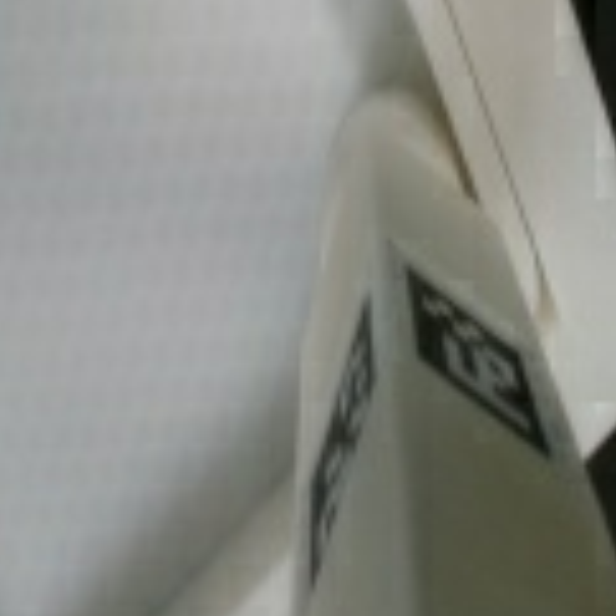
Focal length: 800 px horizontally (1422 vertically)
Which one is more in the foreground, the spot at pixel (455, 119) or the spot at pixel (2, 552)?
spot at pixel (455, 119)

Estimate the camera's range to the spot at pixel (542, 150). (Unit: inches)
6.5

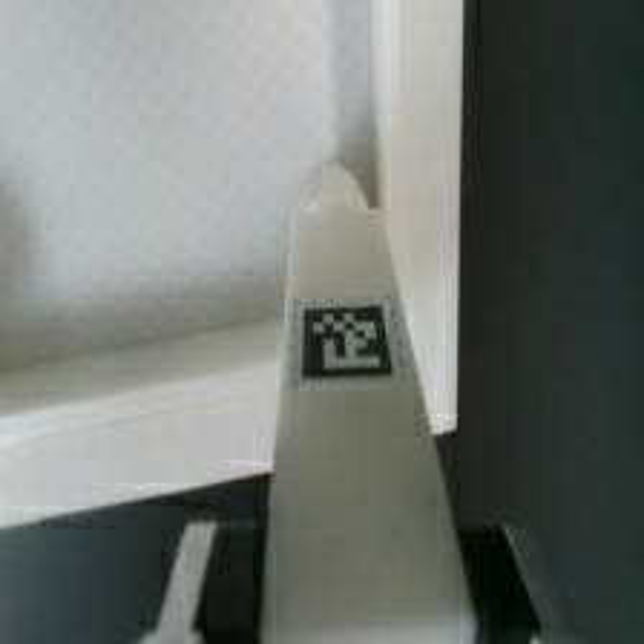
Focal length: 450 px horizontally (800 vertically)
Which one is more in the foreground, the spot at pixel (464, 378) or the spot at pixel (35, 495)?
spot at pixel (35, 495)

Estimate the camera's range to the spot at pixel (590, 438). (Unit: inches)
9.0

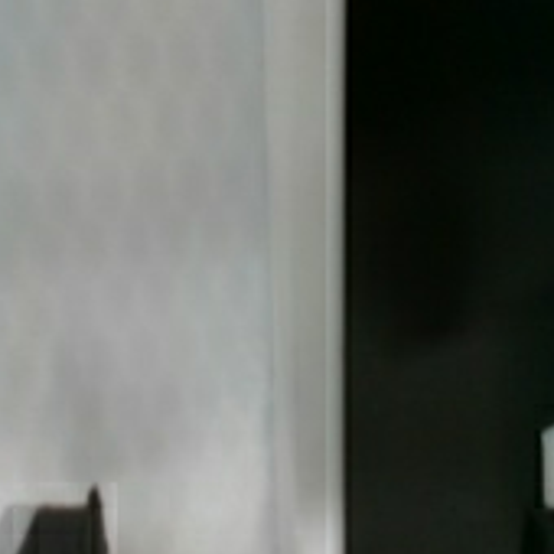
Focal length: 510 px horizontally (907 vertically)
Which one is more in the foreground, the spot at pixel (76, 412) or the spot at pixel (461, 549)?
spot at pixel (76, 412)

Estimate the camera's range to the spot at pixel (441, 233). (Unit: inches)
3.8

